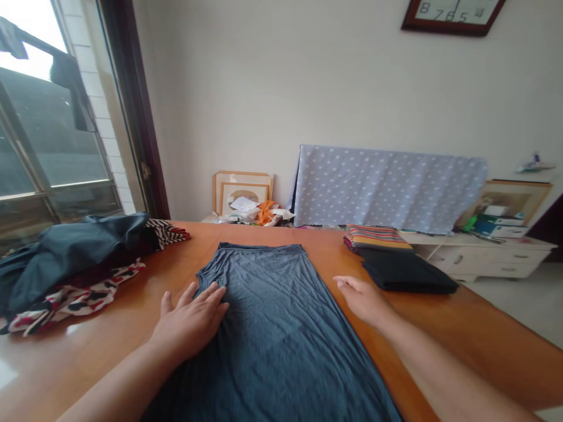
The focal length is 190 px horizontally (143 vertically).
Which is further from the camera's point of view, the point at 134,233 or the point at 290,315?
the point at 134,233

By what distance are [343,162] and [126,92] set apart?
4.330 ft

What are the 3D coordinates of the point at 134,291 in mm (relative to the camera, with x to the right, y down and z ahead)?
(-342, 248, 411)

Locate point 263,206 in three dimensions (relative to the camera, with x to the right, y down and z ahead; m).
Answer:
(-0.141, -0.038, 1.387)

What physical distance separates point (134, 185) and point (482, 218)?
9.375 feet

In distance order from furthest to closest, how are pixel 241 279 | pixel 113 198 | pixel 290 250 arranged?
pixel 113 198, pixel 290 250, pixel 241 279

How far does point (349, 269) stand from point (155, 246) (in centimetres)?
61.5

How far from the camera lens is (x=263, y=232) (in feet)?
2.553

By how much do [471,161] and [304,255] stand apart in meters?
1.530

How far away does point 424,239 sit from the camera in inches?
62.02

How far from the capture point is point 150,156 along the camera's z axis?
117.7 centimetres

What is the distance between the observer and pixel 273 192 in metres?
1.561

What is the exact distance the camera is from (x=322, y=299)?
0.419m

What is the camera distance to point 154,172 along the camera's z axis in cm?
122.9

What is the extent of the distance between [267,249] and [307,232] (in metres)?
0.264

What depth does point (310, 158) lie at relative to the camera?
123.9cm

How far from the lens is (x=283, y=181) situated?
1530 millimetres

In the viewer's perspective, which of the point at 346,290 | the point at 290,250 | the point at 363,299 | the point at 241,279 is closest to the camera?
the point at 363,299

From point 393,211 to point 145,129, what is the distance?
1839 mm

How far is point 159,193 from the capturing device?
1.312 m

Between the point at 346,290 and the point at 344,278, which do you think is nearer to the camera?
the point at 346,290

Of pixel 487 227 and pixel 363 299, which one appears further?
pixel 487 227

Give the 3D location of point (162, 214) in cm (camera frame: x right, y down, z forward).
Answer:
(-94.0, 4.0, 143.5)
